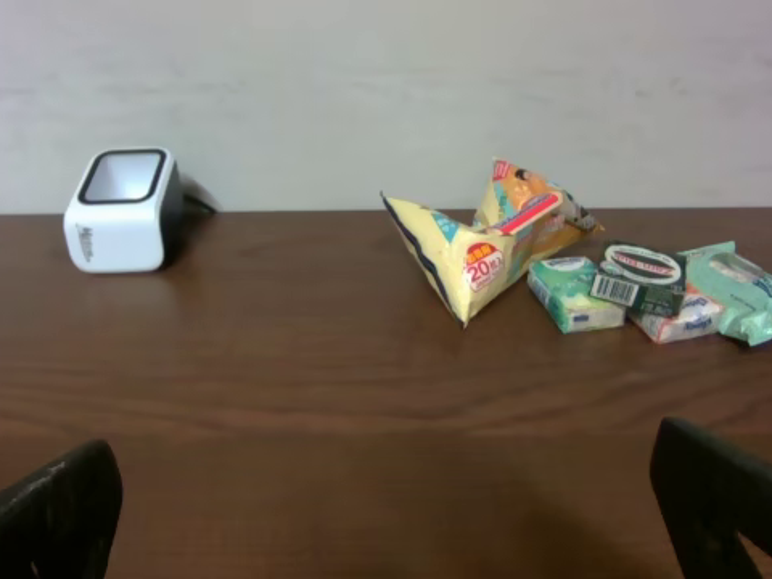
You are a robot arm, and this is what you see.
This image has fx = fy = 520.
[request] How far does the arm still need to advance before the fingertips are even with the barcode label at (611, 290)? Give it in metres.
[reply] Around 0.287 m to go.
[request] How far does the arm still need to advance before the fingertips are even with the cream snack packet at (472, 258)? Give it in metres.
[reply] Around 0.313 m to go.
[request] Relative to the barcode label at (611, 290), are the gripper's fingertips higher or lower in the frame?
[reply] The gripper's fingertips are lower in the frame.
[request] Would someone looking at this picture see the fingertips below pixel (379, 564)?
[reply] No.
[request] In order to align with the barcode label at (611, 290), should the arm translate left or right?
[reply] It's right for the barcode label at (611, 290).
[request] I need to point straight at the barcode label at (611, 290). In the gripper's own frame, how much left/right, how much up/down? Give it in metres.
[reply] The alignment correction needed for the barcode label at (611, 290) in gripper coordinates is 0.179 m right and 0.094 m down.
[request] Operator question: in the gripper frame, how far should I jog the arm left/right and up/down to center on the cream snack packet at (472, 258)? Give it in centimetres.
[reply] The sideways and vertical offset from the gripper's axis to the cream snack packet at (472, 258) is 7.6 cm right and 7.9 cm down.
